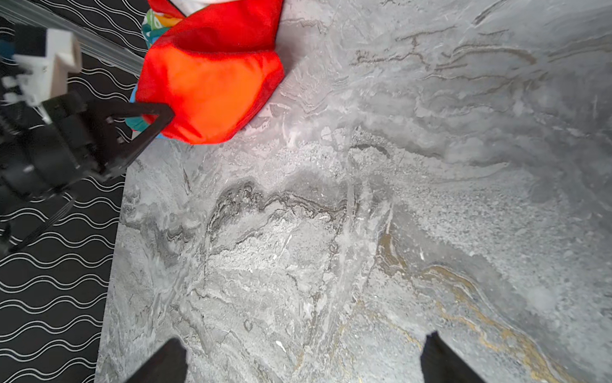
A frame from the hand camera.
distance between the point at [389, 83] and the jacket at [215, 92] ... 19 cm
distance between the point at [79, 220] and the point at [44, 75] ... 46 cm
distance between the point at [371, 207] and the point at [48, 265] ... 69 cm
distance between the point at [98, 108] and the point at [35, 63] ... 6 cm
